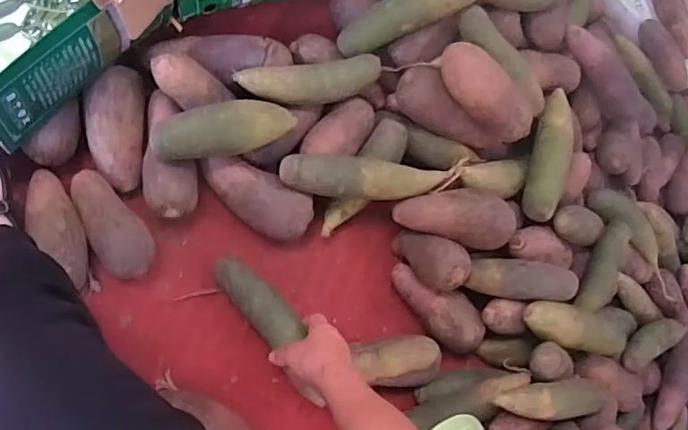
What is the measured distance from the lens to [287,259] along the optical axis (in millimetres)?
743

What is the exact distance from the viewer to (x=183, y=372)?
667 millimetres

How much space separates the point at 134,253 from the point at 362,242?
0.313 metres

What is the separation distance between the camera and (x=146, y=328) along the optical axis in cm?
66.8

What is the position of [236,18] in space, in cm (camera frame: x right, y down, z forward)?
(-14.5, -30.1, 79.0)

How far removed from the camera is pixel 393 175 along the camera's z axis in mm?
709

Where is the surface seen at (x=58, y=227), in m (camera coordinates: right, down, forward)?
(-0.333, 0.008, 0.586)

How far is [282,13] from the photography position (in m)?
0.833

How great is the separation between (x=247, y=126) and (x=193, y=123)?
0.064m

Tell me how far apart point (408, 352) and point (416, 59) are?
1.312 feet

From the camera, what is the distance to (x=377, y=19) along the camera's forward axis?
722 mm

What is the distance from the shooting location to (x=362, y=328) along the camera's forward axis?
76.9 cm

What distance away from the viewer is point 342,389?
0.510 metres

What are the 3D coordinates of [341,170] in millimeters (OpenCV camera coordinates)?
(-2, -56, 688)

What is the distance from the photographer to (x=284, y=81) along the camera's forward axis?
69.9 centimetres
